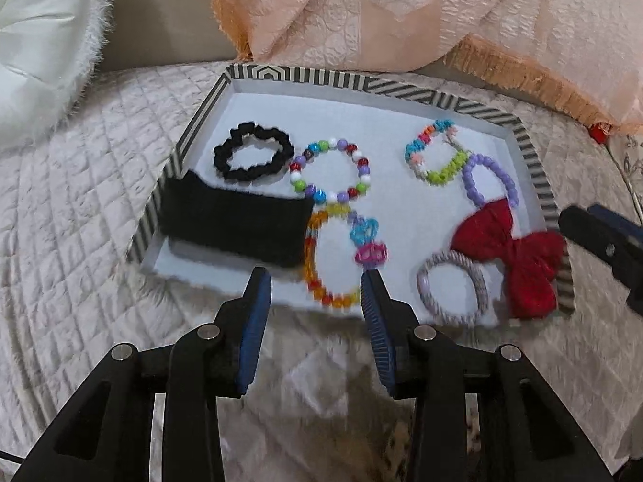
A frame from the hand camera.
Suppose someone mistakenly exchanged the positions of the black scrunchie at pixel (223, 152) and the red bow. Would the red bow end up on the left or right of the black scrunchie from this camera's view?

left

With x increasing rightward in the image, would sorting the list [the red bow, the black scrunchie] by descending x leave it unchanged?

yes

